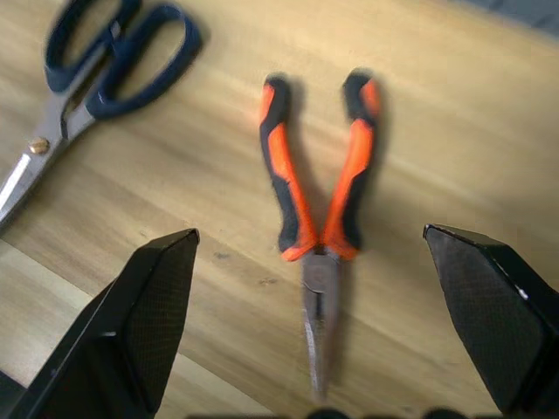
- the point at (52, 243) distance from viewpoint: 18.7 centimetres
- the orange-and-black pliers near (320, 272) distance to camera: 16.2 centimetres
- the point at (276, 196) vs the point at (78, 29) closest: The point at (276, 196)
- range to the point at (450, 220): 16.9 centimetres
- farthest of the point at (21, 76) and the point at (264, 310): The point at (21, 76)
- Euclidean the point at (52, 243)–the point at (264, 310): 12.1 centimetres
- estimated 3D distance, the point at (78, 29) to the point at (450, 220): 23.4 centimetres
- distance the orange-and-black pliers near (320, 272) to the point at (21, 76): 20.6 centimetres
